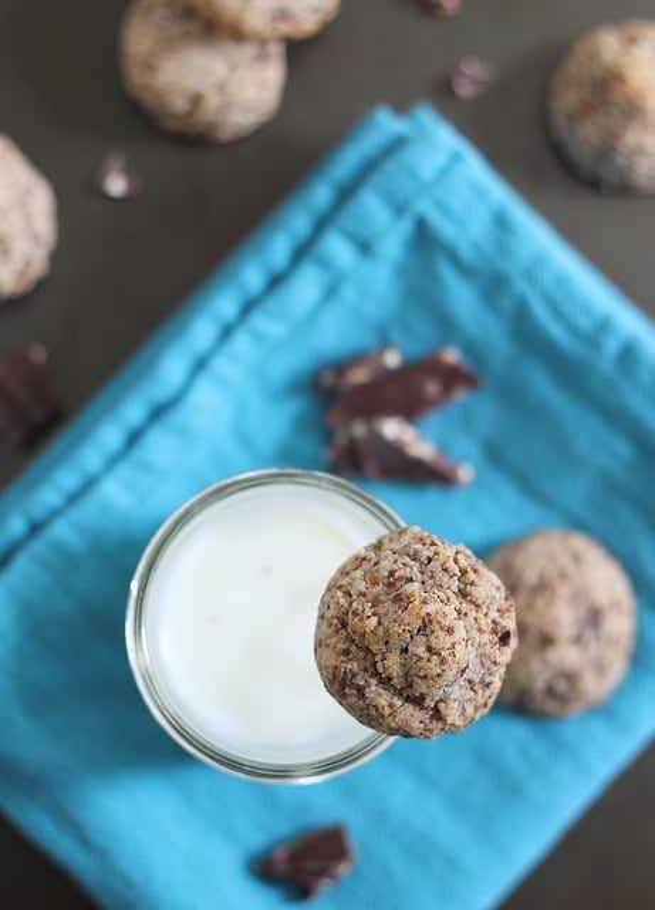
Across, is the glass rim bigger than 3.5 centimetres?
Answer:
Yes.
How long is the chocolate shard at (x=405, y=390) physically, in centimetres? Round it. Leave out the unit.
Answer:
4
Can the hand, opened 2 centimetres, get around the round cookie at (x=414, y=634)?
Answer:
No.
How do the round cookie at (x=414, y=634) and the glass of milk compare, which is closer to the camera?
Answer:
round cookie
